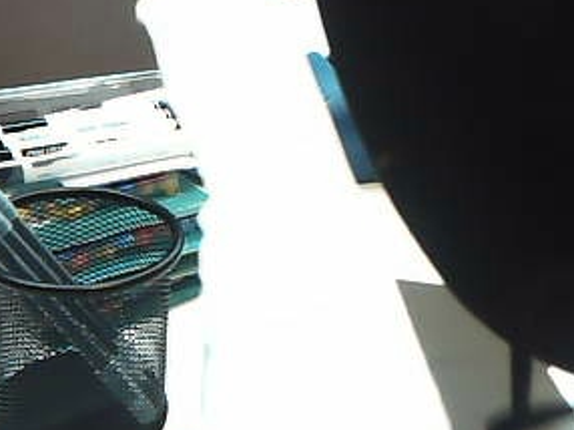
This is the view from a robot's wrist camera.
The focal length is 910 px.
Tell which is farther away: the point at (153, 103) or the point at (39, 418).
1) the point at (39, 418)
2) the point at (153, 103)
2
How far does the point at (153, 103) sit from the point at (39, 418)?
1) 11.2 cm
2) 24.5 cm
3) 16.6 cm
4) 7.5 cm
2
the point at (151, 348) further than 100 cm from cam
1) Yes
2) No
2
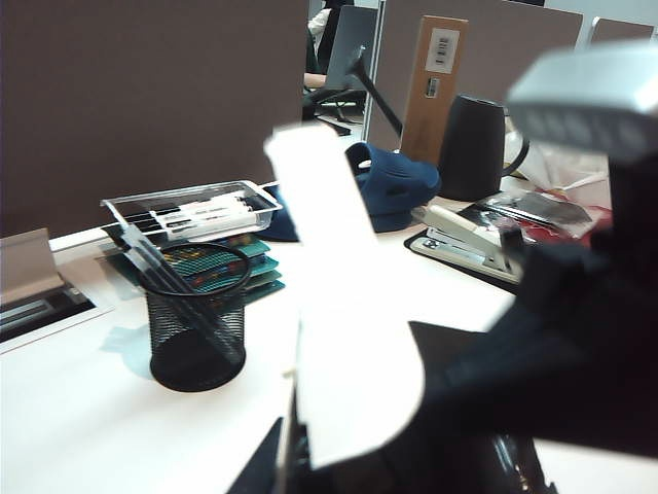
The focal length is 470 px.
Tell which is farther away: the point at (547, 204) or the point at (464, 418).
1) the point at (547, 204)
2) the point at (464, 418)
1
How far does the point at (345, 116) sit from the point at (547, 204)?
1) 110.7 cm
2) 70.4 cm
2
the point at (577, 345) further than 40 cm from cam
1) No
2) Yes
1
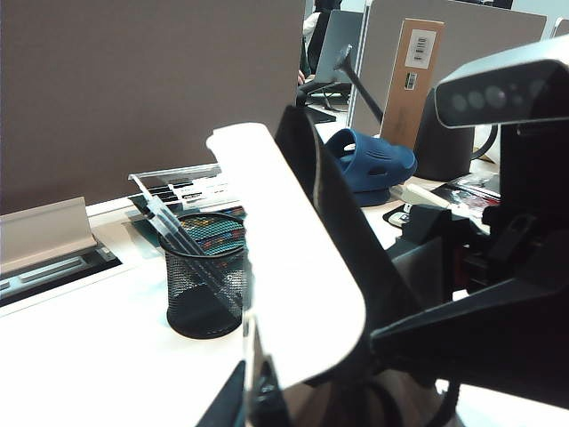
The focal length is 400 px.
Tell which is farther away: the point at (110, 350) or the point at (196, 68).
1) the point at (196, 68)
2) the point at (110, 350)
1
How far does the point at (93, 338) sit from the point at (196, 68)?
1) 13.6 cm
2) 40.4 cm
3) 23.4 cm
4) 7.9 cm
2
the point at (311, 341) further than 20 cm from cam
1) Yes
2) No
2
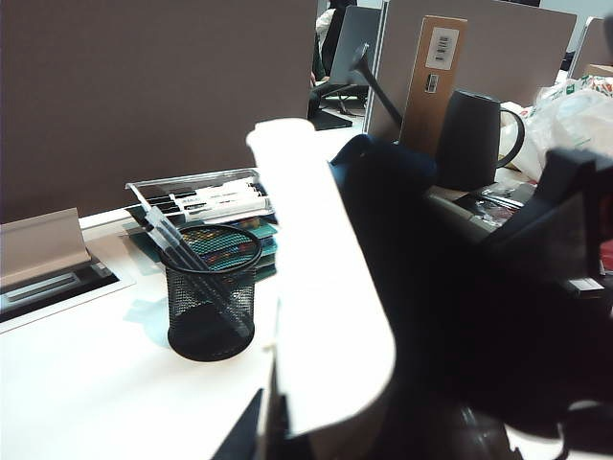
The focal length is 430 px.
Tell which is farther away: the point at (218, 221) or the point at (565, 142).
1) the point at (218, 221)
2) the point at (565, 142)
2
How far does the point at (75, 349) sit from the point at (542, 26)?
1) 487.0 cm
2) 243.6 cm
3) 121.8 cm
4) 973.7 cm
3
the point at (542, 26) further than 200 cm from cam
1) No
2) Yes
1
